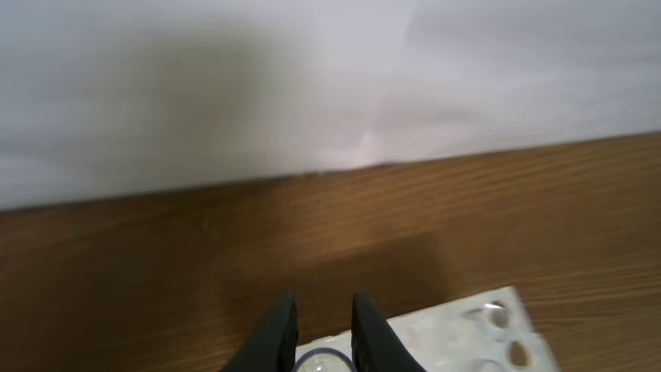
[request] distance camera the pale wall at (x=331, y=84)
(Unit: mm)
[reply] 239 mm
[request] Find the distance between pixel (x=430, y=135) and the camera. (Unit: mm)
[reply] 321 mm
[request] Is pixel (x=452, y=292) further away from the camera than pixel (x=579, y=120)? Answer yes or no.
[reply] No
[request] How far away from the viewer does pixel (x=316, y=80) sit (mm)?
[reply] 232 mm
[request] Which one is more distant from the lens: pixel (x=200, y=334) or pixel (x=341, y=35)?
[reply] Pixel (x=200, y=334)
